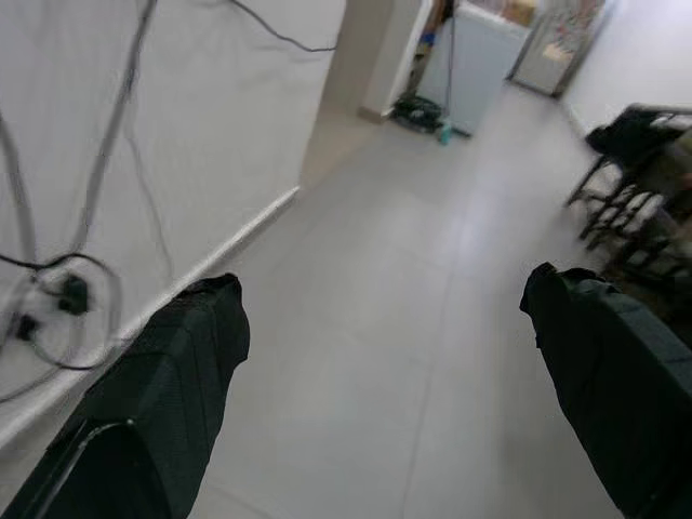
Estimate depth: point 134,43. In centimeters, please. 56.1 cm.
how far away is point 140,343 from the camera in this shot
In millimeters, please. 74 mm.
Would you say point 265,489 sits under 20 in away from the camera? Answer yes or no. No.
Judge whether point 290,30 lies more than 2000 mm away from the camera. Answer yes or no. No.
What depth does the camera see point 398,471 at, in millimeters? 924 mm.
